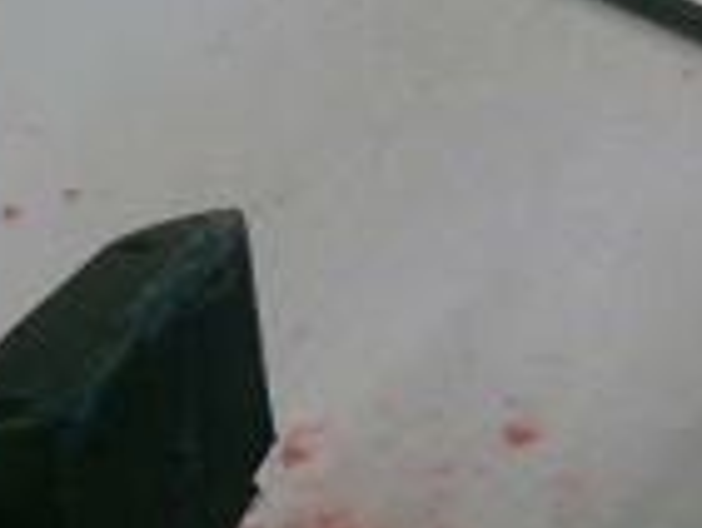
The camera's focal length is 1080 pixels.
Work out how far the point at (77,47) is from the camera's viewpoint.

232 millimetres or so.

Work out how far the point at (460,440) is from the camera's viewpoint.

144 millimetres or so.

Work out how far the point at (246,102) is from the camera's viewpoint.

202 millimetres or so.

